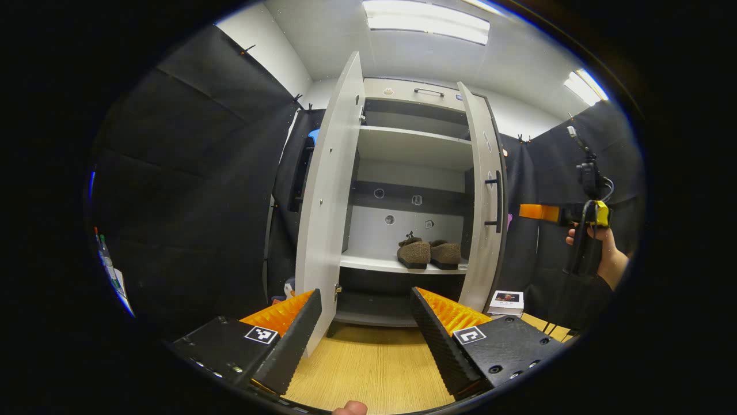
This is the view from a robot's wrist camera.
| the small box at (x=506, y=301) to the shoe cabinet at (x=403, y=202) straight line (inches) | 28.3 |
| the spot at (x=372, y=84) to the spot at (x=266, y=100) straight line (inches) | 25.3 |
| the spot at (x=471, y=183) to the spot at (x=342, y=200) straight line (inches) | 22.5 |
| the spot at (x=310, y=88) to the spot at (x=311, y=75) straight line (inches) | 9.4 |
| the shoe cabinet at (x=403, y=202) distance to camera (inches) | 30.5 |
